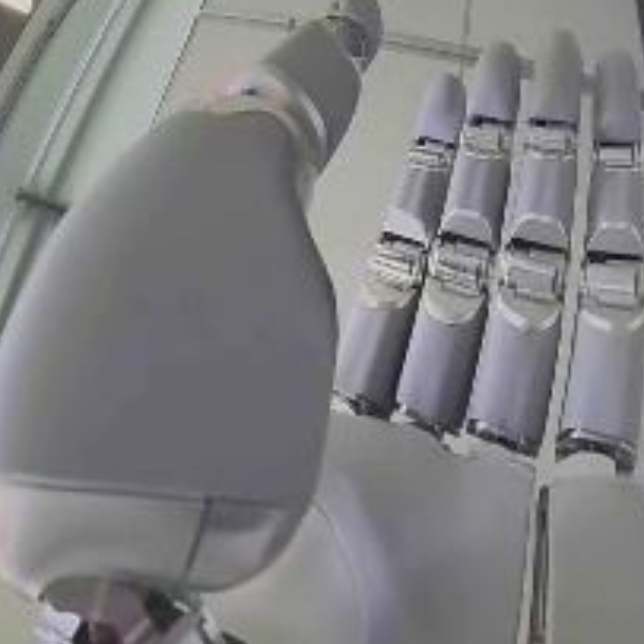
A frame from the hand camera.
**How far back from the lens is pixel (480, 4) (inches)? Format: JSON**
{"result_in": 39.6}

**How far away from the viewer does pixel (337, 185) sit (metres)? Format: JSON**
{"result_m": 0.991}

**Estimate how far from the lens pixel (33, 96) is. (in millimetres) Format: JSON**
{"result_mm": 1372}

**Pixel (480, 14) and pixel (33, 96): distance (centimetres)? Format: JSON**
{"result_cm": 165.7}

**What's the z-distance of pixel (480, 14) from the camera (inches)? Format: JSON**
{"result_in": 39.5}

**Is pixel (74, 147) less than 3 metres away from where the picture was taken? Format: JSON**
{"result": true}

